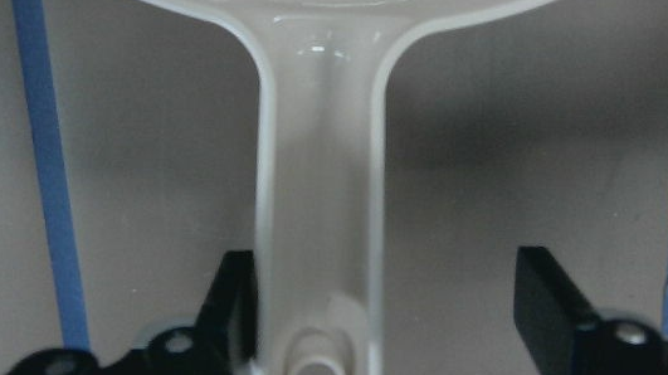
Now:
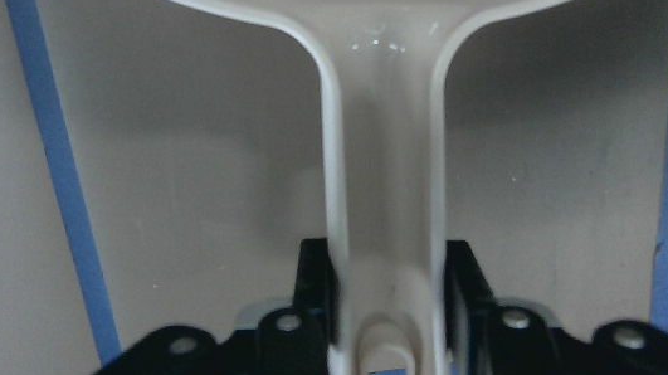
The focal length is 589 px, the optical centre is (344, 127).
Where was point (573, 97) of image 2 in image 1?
[581, 112]
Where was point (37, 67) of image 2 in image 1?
[33, 47]
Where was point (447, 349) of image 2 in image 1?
moved
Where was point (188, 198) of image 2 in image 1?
[177, 196]
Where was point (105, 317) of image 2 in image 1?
[78, 323]
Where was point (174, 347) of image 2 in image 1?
on the gripper
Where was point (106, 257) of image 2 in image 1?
[85, 255]
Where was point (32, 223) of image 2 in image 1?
[10, 213]
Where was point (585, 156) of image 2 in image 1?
[593, 176]
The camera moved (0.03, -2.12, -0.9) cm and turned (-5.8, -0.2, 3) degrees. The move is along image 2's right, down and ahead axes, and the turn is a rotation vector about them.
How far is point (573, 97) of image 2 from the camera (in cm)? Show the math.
Same point in image 1: (581, 112)
Lens distortion: small
Corrected for the turn = (581, 112) rotated by (5.8, 0.2, -3) degrees = (583, 39)
Parallax in y = 39 - 97 = -58 px
Pixels from centre = 39 - 127 = -88 px
Depth = (focal length × move down - pixels from centre × move ahead) / parallax = (589 × (-2.12) - (-88) × (-0.9)) / (-58) = (-1248.68 - 79.2) / (-58) = -1327.88 / (-58) = 22.9 cm
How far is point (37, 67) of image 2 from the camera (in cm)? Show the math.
Same point in image 1: (33, 47)
Lens distortion: small
Corrected for the turn = (33, 47) rotated by (5.8, 0.2, -3) degrees = (25, 2)
Parallax in y = 2 - 67 = -65 px
Pixels from centre = 2 - 127 = -125 px
Depth = (focal length × move down - pixels from centre × move ahead) / parallax = (589 × (-2.12) - (-125) × (-0.9)) / (-65) = (-1248.68 - 112.5) / (-65) = -1361.18 / (-65) = 20.9 cm
